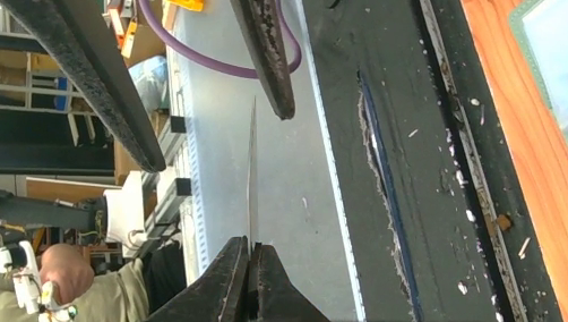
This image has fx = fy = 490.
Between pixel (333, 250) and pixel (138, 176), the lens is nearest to pixel (333, 250).
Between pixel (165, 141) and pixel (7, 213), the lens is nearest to pixel (165, 141).
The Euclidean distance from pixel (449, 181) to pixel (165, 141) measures 630 mm.
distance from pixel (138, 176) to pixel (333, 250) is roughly 709 mm
